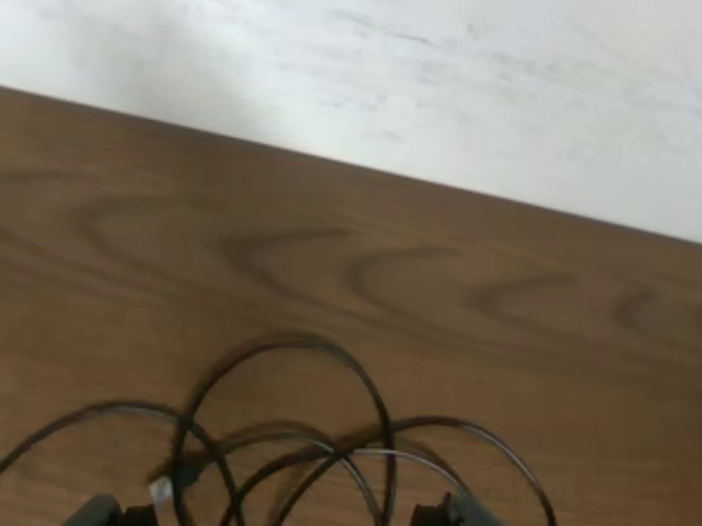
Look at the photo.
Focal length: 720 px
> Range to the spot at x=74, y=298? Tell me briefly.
Roughly 46.9 centimetres.
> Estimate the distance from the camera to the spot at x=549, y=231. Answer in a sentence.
It's about 64.5 centimetres away.
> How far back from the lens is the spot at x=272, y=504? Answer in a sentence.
I'd estimate 45.0 centimetres.
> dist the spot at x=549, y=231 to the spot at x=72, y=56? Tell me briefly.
Best guess: 41.5 centimetres.
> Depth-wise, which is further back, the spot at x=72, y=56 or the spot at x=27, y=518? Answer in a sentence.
It's the spot at x=72, y=56.
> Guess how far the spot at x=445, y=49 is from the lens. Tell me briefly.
50.2 centimetres from the camera.
